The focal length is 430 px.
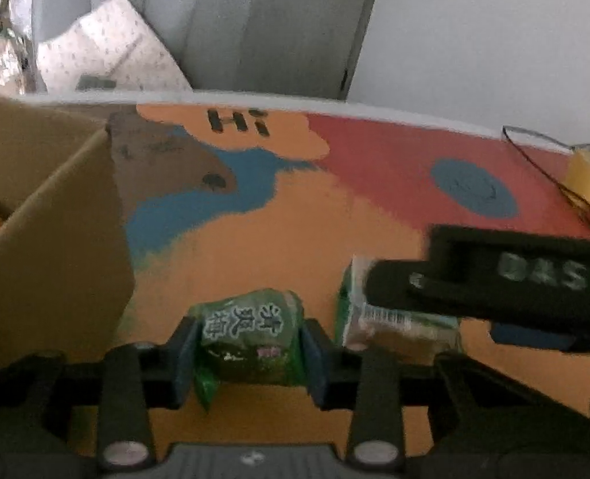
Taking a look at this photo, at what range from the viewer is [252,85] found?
1867mm

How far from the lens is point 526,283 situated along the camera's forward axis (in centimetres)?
9.2

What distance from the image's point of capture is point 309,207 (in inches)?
11.22

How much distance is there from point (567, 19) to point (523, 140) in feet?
1.867

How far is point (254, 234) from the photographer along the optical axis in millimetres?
253

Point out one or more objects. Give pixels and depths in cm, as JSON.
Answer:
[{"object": "green snack packet", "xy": [248, 337], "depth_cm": 13.4}]

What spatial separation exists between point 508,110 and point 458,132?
0.720m

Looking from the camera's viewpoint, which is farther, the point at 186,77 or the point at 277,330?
the point at 186,77

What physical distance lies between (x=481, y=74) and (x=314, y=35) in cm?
90.4

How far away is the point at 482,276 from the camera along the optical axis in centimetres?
10.2

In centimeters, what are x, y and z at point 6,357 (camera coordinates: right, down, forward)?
(-7.3, 3.1, 8.8)

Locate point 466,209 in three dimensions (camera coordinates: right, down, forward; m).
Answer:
(0.142, -0.024, 0.334)

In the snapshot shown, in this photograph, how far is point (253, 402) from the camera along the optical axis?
17.4 cm

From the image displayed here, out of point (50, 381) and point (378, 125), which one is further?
point (378, 125)

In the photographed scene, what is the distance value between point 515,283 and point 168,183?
0.746ft

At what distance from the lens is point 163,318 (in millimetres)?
195

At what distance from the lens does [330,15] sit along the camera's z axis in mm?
1698

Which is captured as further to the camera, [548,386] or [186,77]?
[186,77]
